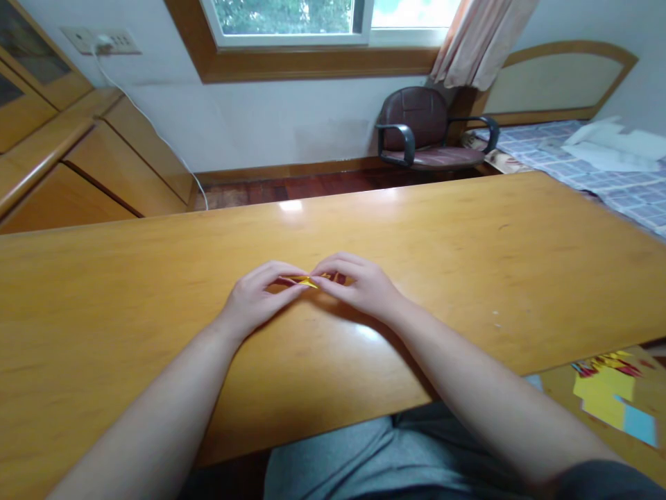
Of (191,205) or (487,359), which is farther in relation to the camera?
(191,205)

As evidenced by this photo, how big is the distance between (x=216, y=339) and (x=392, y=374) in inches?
8.86

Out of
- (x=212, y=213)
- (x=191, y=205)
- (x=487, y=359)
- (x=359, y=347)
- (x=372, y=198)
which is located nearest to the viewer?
(x=487, y=359)

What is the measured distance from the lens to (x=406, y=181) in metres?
1.883

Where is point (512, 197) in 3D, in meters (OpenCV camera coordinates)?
(0.423, -0.166, 0.510)

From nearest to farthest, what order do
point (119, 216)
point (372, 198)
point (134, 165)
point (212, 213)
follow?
1. point (212, 213)
2. point (372, 198)
3. point (119, 216)
4. point (134, 165)

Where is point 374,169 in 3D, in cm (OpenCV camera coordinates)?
(33.2, -85.0, 173.1)

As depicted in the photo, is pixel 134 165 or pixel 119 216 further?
pixel 134 165

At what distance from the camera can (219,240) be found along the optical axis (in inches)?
16.16

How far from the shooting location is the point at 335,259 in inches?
11.23

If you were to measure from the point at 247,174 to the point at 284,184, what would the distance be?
290mm

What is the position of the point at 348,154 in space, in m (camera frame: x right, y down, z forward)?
(0.120, -0.951, 1.627)

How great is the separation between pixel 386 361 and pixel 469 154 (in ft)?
5.240

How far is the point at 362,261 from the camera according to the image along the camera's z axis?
0.289m

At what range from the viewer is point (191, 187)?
146.8 cm

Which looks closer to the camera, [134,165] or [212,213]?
[212,213]

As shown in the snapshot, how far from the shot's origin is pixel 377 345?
0.298 meters

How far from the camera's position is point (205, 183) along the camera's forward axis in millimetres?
1645

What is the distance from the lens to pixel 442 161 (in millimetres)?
1179

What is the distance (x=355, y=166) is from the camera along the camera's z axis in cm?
170.0

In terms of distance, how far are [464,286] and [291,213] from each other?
0.377 metres

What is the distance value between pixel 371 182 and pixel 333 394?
1.806 m

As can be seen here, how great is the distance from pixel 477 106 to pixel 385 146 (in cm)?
61.9
